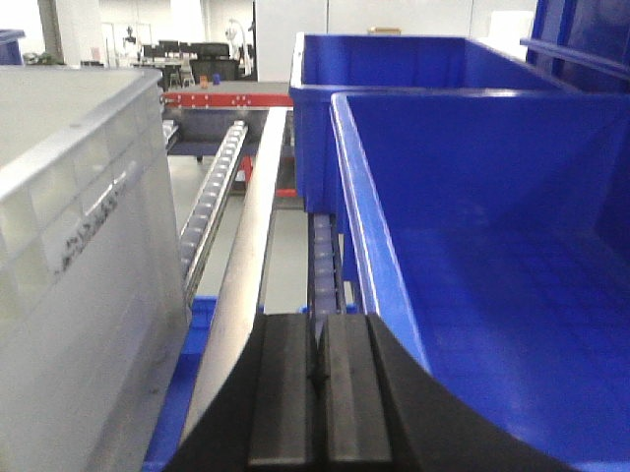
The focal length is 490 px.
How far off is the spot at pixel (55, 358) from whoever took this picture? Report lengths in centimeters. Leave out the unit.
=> 21.2
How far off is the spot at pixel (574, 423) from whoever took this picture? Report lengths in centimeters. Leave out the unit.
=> 35.2
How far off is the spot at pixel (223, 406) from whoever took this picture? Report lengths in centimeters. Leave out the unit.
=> 8.0
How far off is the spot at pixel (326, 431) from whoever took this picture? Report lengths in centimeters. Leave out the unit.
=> 7.6
